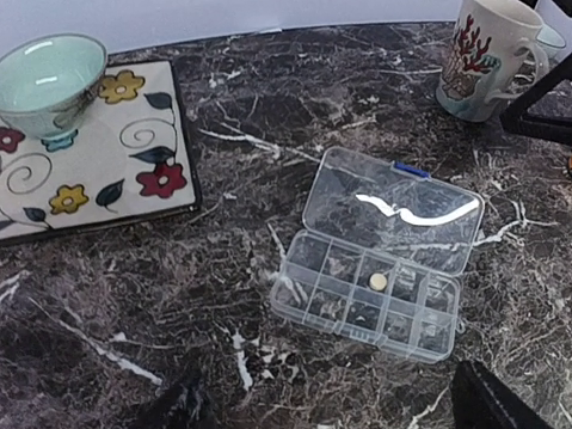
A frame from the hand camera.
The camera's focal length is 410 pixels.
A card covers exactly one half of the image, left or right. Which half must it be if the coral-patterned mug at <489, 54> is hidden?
Right

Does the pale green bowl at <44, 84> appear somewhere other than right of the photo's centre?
Yes

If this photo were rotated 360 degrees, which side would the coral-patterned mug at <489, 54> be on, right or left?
Right

